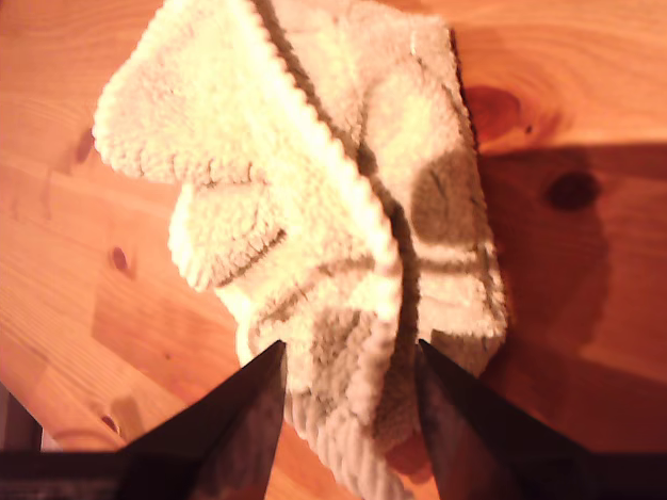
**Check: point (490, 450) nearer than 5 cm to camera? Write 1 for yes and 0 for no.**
0

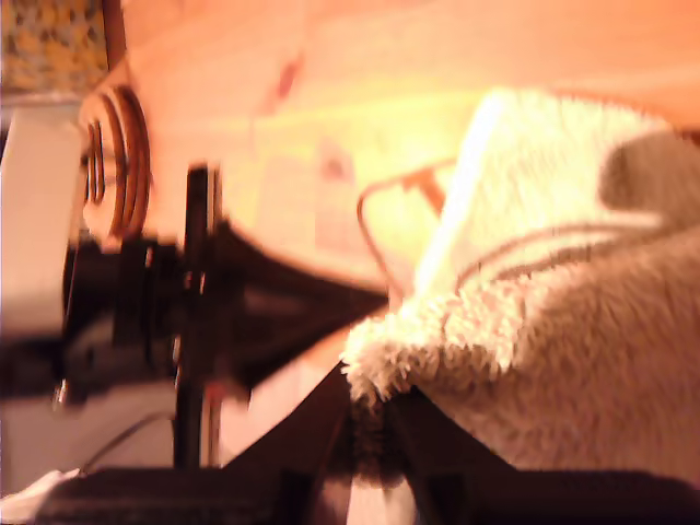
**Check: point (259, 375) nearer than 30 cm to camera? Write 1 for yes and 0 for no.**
1

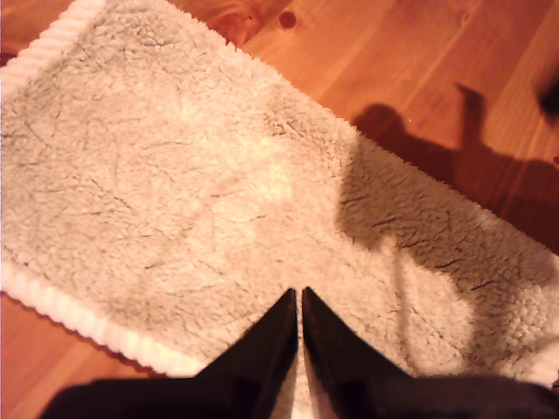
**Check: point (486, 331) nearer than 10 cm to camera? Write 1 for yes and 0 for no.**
0

